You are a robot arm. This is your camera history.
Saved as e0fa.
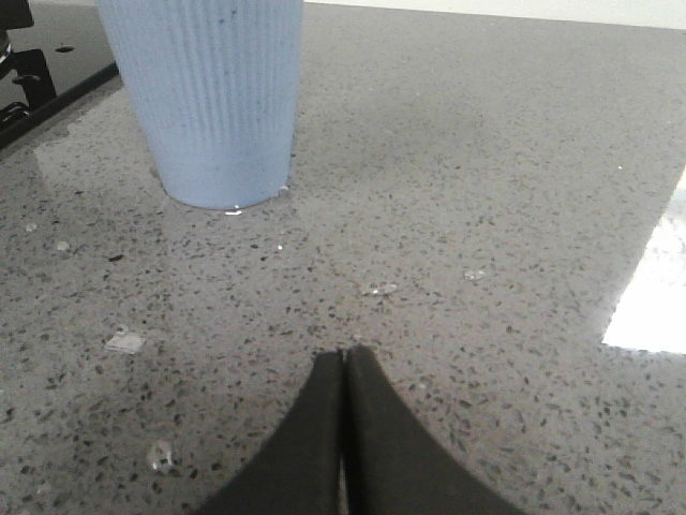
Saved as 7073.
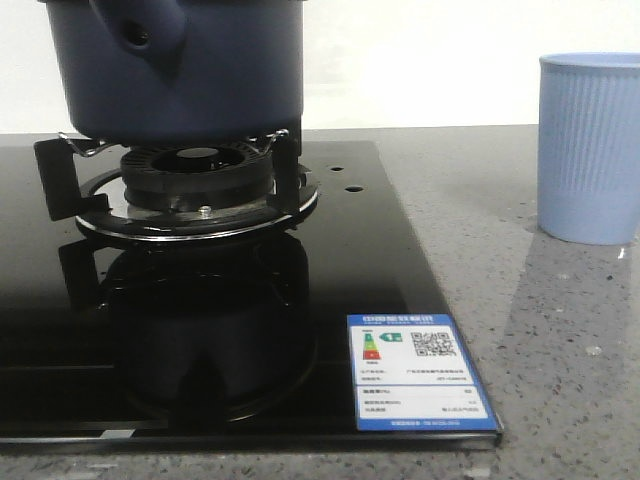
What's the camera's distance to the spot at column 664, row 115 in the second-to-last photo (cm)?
32.4 cm

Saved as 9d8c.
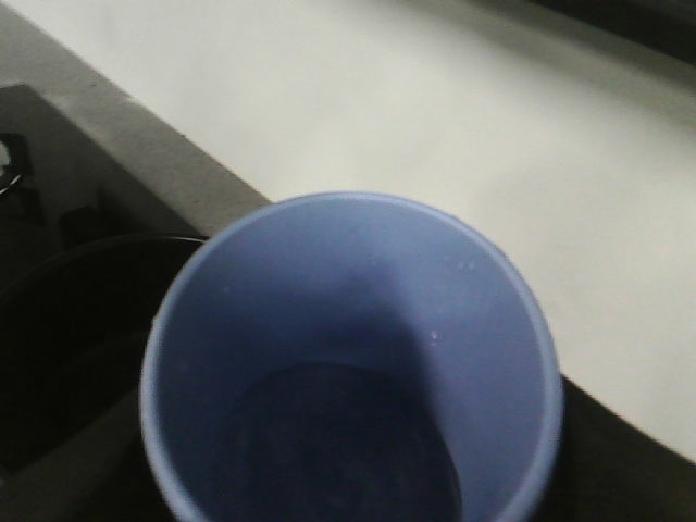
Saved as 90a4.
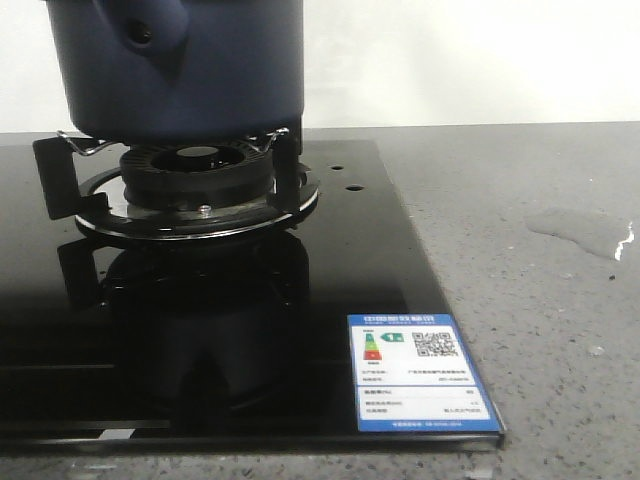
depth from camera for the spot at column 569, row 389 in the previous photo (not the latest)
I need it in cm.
9.5 cm

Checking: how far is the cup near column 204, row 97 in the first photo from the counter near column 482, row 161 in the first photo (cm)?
14.6 cm

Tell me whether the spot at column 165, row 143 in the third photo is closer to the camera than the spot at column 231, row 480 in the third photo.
no

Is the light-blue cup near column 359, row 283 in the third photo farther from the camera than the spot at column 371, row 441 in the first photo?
yes

